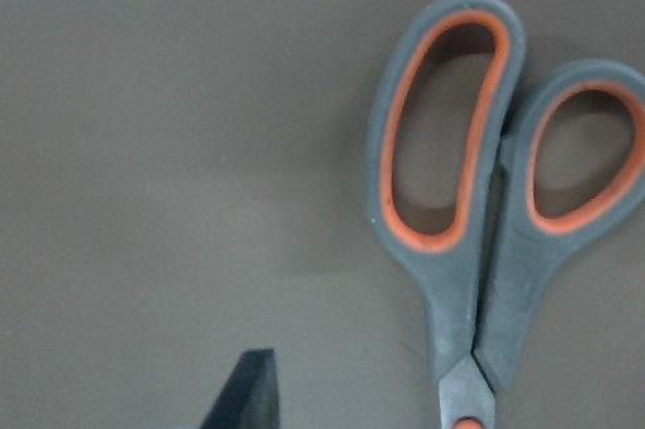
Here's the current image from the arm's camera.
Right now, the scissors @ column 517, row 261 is three centimetres from the gripper tips.
